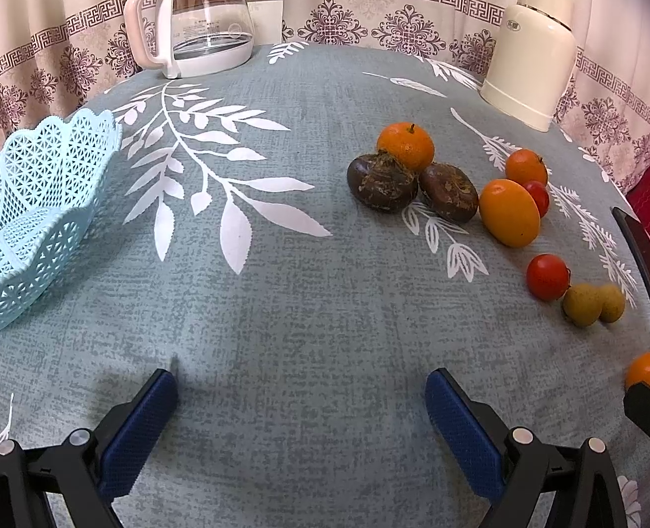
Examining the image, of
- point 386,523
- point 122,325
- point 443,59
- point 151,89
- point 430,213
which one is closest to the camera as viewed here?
point 386,523

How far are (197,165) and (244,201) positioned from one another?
0.059 meters

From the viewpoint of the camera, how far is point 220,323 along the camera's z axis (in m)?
0.122

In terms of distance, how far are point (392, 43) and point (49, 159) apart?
606mm

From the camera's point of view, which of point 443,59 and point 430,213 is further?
point 443,59

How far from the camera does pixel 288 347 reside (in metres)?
0.118

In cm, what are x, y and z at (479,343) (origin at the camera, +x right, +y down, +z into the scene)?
(7.2, 3.5, 12.5)

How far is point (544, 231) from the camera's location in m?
0.186

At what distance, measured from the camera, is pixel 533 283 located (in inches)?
5.67

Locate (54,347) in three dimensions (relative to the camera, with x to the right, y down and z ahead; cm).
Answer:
(-13.0, 3.8, 10.1)

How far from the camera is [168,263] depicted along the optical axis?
0.140 meters

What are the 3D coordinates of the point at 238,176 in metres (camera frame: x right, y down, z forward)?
(-0.055, -0.058, 0.188)

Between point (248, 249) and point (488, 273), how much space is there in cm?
13.0

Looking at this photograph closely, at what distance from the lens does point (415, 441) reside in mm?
96

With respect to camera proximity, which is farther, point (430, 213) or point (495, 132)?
point (495, 132)

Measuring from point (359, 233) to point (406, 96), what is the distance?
23.9 centimetres

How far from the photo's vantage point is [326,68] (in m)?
0.349

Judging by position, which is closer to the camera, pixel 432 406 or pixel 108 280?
pixel 432 406

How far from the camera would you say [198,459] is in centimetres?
8.5

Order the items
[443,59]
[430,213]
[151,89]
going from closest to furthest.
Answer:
[430,213], [151,89], [443,59]

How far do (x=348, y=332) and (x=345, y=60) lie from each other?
0.424 meters

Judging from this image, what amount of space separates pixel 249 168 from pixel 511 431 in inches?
7.84

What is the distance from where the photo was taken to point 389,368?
4.54 inches
